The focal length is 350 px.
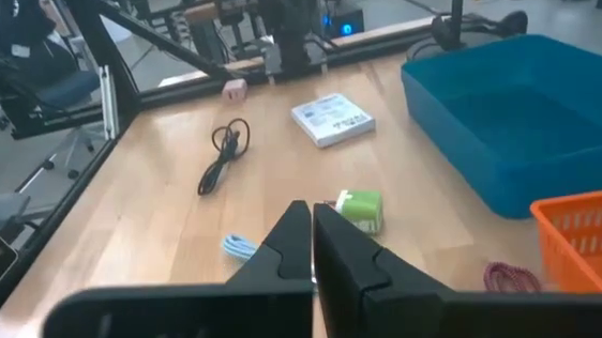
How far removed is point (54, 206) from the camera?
0.474 meters

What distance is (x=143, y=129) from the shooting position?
0.644 metres

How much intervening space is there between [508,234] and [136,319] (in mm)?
333

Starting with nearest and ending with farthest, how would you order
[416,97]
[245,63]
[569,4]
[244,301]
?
[244,301] < [416,97] < [245,63] < [569,4]

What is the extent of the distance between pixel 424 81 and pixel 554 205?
11.00 inches

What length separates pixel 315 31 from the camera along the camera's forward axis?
69.1 cm

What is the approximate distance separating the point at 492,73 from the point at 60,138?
3.372 m

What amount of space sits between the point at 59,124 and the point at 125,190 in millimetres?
404

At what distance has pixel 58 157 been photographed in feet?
8.664

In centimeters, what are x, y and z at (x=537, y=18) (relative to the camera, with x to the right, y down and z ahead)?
(202.3, -129.2, 303.6)

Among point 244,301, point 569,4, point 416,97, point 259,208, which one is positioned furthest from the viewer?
point 569,4

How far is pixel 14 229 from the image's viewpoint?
1.301 ft

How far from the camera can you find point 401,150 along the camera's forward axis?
1.415ft

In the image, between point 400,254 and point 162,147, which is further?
point 162,147

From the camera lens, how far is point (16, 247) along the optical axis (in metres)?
0.385

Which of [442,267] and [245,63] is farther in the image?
[245,63]

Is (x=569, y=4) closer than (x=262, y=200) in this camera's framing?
No

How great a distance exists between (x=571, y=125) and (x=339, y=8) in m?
2.605

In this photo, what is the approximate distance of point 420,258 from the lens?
0.986 feet

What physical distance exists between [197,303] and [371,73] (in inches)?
25.47

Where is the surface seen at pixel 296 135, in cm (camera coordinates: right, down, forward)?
(-0.8, -5.0, 51.3)

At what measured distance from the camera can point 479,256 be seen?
11.50 inches

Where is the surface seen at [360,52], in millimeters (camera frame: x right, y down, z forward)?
(117, -232, 694)
